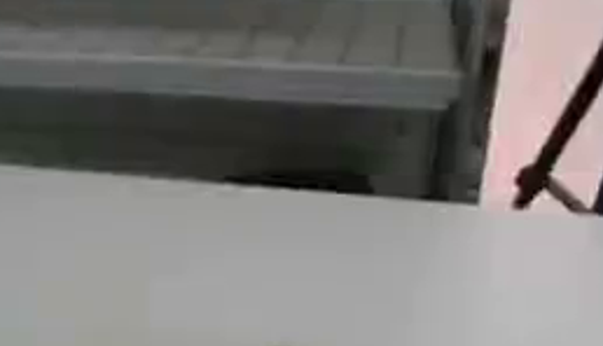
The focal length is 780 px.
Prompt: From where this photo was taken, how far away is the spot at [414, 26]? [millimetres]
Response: 1005 mm

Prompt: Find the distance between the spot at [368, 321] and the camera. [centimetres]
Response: 29.1 cm

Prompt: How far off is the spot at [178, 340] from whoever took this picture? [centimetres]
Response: 27.5 cm

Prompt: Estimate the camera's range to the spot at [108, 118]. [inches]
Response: 48.8 in

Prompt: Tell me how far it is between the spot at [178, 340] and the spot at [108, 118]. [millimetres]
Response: 1011 mm

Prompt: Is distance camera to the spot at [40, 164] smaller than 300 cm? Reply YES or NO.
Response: YES

